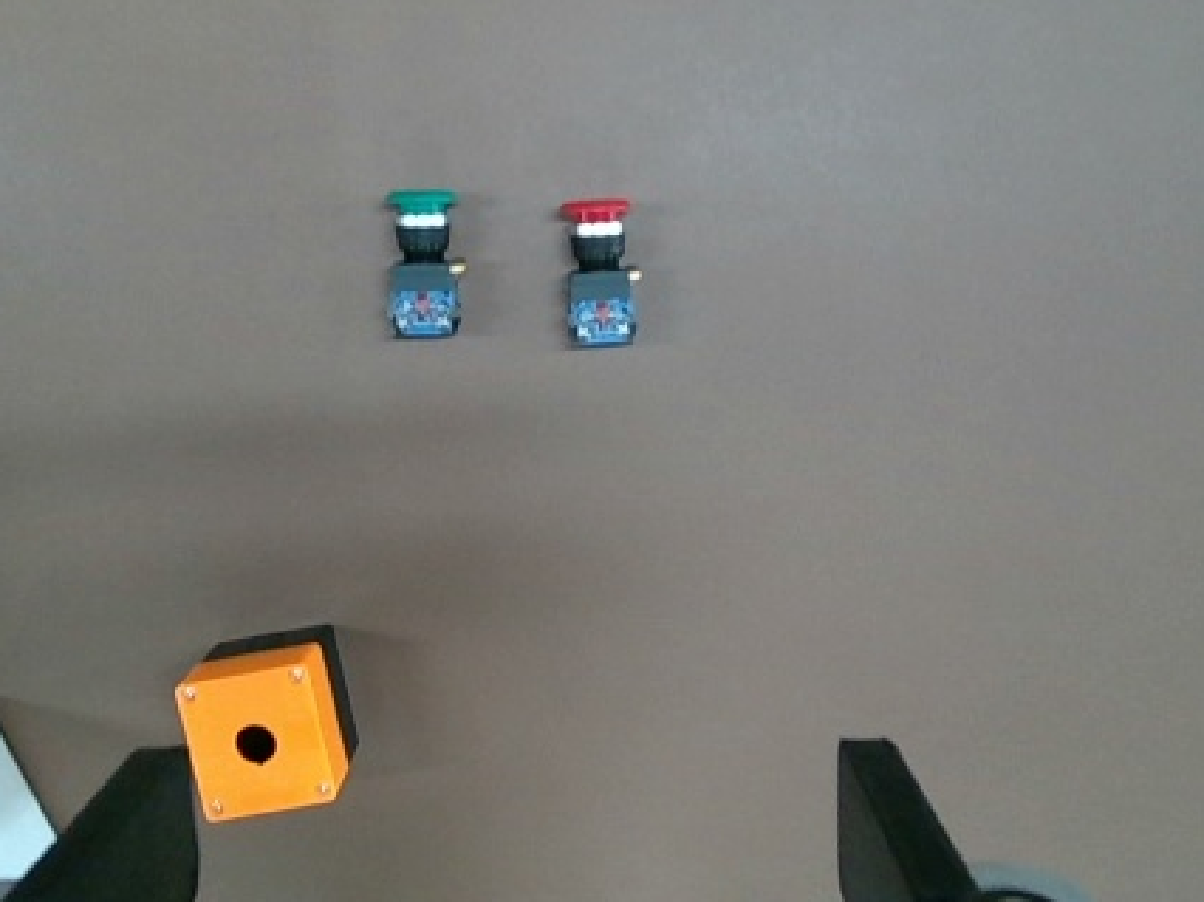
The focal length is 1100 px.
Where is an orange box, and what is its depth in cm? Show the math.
Pixel: (264, 705)
Endpoints: (250, 640), (284, 810)
Size in pixels = √((284 - 250)² + (810 - 640)²) = 173 px
True size ≈ 9.4 cm
Distance = focal length × true size / size in pixels = 1100 × 9.4 / 173 = 59.8 cm
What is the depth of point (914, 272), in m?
0.614
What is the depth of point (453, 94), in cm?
60.3
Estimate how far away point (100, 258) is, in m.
0.614
